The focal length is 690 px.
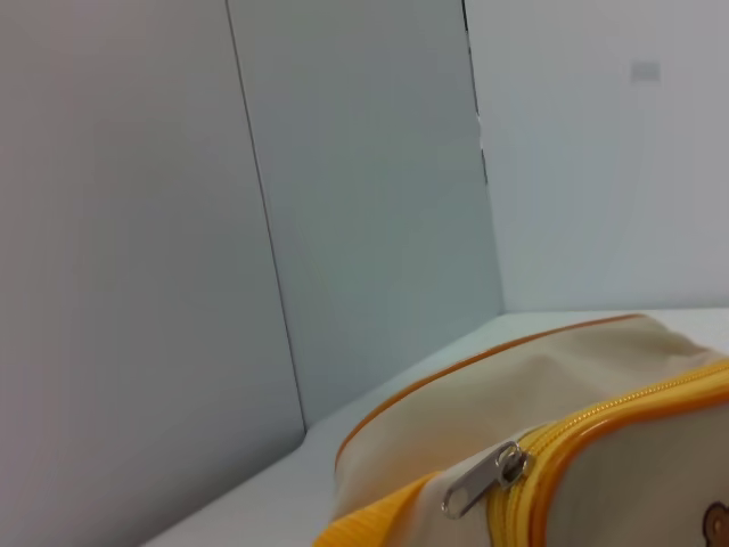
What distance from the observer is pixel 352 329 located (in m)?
0.640

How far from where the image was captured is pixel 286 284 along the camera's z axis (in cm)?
57.1

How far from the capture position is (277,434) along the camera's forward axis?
0.553 m

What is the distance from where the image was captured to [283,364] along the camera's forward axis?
0.561 metres

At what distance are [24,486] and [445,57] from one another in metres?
0.604

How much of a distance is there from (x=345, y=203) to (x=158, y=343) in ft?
0.783

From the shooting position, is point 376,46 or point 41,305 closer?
point 41,305

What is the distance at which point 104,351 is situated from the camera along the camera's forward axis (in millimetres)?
436

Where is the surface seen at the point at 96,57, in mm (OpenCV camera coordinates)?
(-163, -137, 438)

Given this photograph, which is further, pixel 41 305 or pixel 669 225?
pixel 669 225

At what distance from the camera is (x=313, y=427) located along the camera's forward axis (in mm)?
586

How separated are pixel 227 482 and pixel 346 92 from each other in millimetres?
358

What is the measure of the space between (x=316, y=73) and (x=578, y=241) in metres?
0.383

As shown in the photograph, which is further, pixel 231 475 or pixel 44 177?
pixel 231 475

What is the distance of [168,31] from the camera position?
1.582ft

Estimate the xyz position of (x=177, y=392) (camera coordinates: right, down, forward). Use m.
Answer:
(-0.123, 0.079, 0.477)

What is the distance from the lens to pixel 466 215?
32.00 inches

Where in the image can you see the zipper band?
(592, 427)
